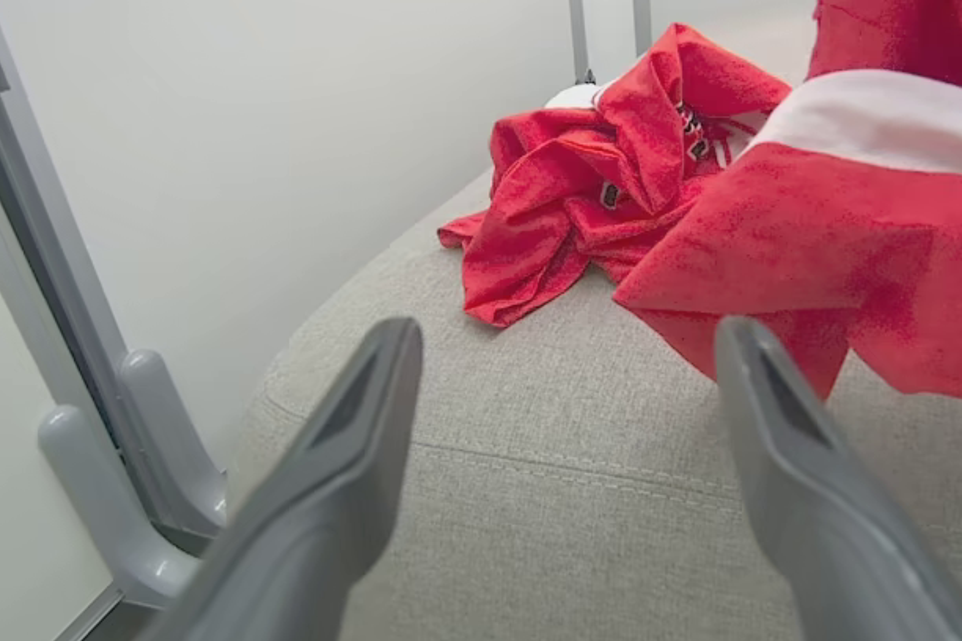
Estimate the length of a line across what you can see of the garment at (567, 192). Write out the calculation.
Physical size: about 17.8 cm
Edge pixels: (466, 300), (710, 42)
Size in pixels = sqrt((710 - 466)^2 + (300 - 42)^2) = 355 px
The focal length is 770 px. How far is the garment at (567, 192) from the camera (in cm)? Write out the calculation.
Depth = focal length * physical size / size in pixels = 770 * 17.8 / 355 = 38.6 cm
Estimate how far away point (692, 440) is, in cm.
31.4
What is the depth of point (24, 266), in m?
0.550
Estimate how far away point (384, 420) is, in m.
0.086
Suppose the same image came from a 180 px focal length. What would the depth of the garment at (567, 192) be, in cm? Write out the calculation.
Depth = focal length * physical size / size in pixels = 180 * 17.8 / 355 = 9.0 cm
